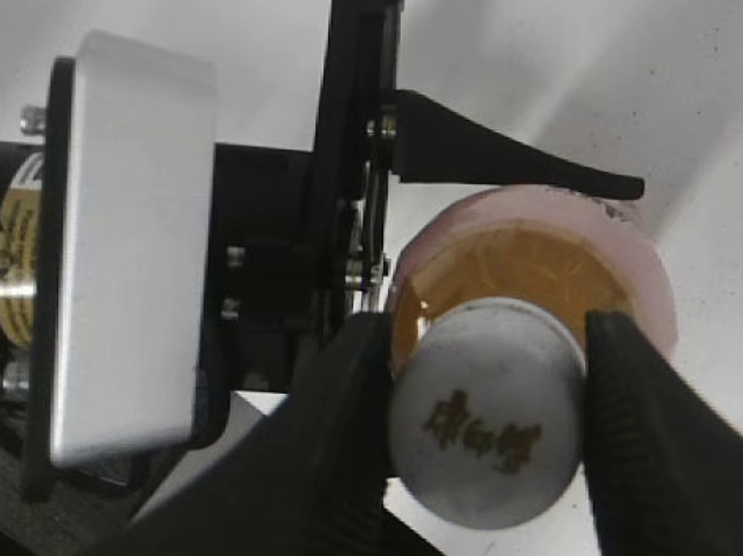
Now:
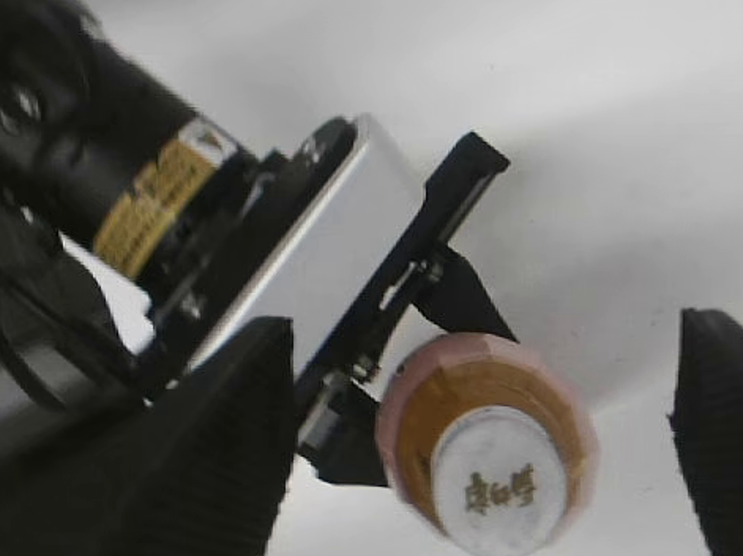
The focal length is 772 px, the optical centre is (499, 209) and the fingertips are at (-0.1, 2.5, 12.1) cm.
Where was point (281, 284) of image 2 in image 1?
[90, 271]
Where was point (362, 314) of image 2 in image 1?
[322, 229]
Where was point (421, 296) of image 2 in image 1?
[385, 160]
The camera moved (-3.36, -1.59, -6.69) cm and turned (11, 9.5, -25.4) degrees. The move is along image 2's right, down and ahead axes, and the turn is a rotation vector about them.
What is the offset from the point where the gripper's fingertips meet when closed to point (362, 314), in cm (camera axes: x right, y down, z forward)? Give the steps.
Same point in image 1: (322, 229)
Lens distortion: small
Corrected for the turn = (322, 229) rotated by (-11, -9.5, 25.4) degrees = (157, 267)
Disparity in x = 157 − 362 = -205 px
Pixels from centre = 157 − 499 = -342 px
Depth = (focal length × move right − pixels from centre × move ahead) ÷ disparity = (772 × (-3.36) − (-342) × (-6.69)) ÷ (-205) = (-2593.92 − 2287.98) ÷ (-205) = -4881.9 ÷ (-205) = 23.8 cm
Right of the camera = (x − centre x) × depth ÷ focal length = (362 − 499) × 23.8 ÷ 772 = -4.2 cm
Down from the camera = (y − centre y) × depth ÷ focal length = (314 − 209) × 23.8 ÷ 772 = 3.2 cm
From the fingertips = (right, down, depth) − fingertips = (-4.2, 3.2, 23.8) − (-0.1, 2.5, 12.1) = (-4.1, 0.7, 11.7) cm
Between the fingers? no
